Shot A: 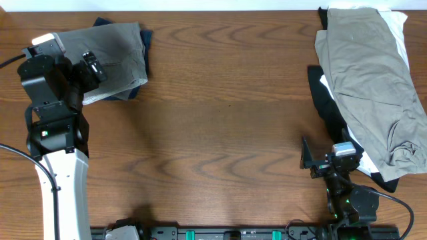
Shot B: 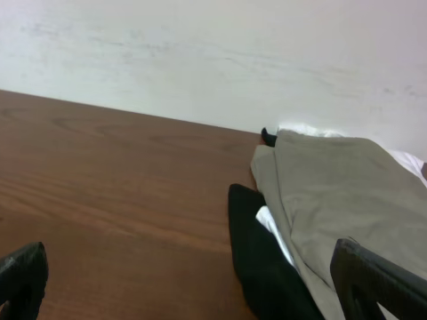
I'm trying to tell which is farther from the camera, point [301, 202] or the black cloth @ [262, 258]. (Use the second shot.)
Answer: point [301, 202]
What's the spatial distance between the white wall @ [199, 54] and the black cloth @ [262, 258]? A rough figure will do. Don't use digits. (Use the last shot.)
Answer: thirty-nine centimetres
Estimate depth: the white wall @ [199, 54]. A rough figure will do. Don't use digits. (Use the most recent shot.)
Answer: fifty-four centimetres
